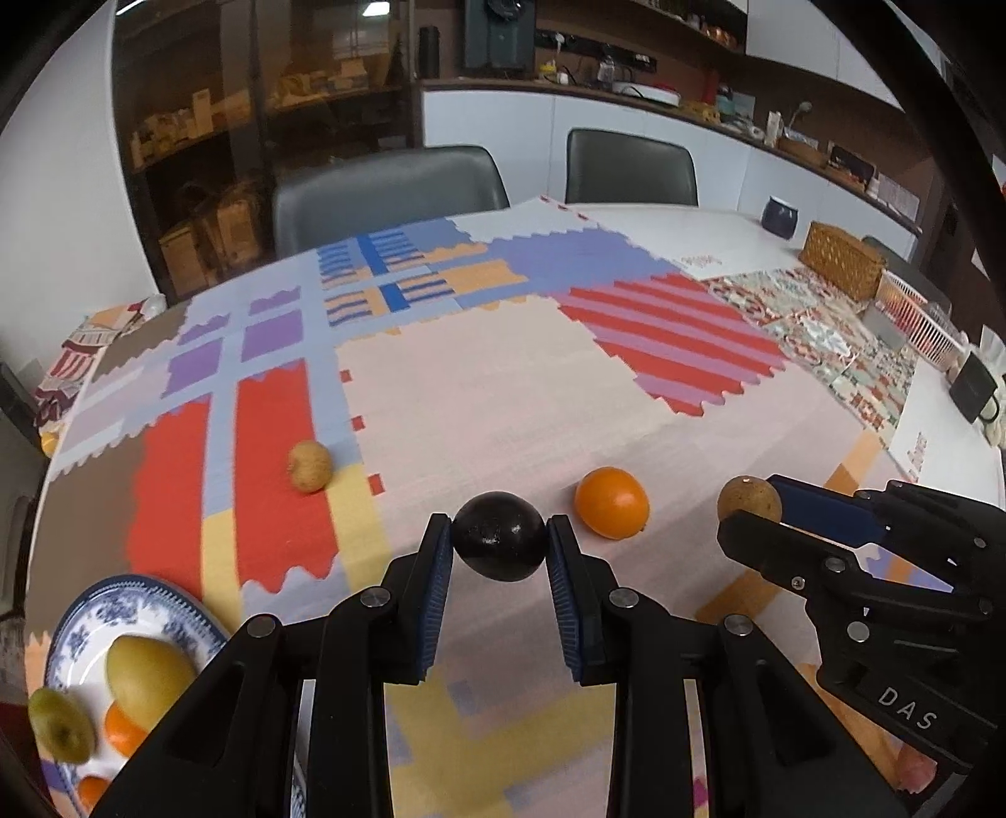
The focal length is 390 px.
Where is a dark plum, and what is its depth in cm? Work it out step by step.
Position in the image: (500, 537)
Edges: (481, 574), (519, 497)
Span in the image = sqrt((519 - 481)^2 + (574 - 497)^2) = 86 px
Real span: about 2.6 cm
Distance from the camera = focal length * real span / span in the image = 390 * 2.6 / 86 = 11.8 cm
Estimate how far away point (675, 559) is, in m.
0.171
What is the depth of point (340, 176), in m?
0.440
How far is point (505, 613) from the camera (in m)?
0.156
